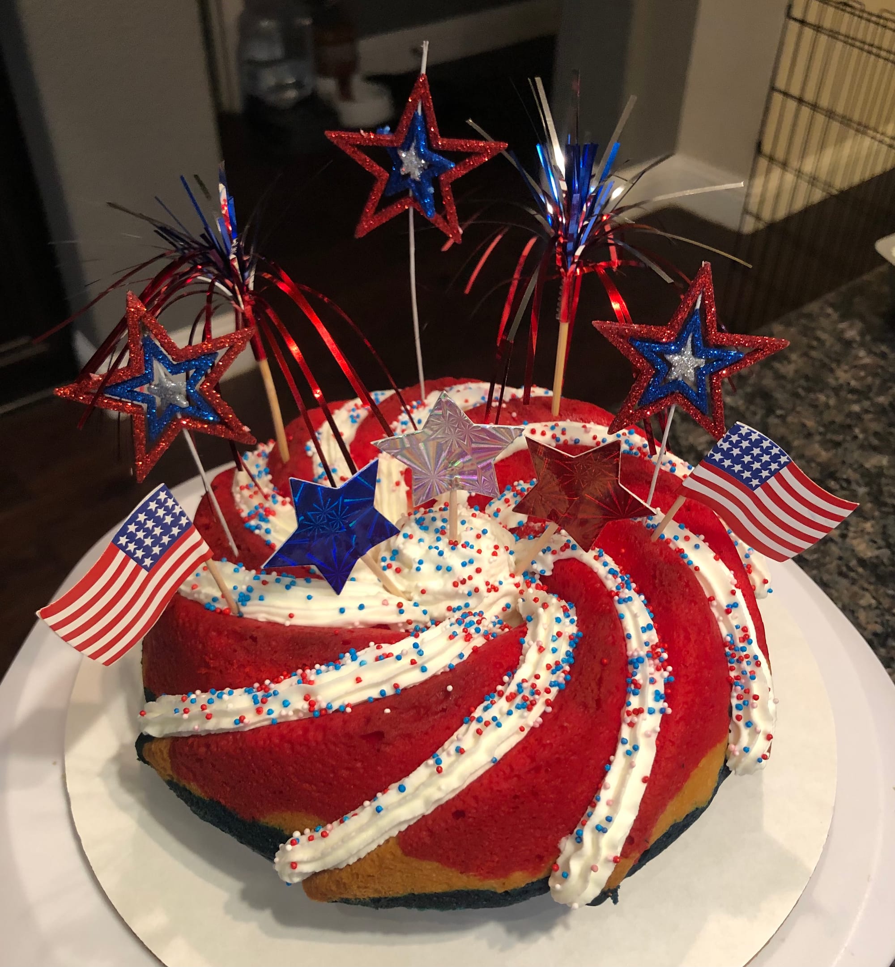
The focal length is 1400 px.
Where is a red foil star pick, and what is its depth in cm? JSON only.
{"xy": [164, 387], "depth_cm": 50.6}
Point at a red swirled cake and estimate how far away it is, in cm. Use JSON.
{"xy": [462, 679], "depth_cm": 53.1}
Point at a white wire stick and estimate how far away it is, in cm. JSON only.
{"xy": [415, 310], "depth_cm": 58.2}
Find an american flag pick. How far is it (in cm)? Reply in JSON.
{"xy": [129, 580], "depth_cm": 52.0}
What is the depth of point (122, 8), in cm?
73.1
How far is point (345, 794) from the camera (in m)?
0.527
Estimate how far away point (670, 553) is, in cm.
56.8
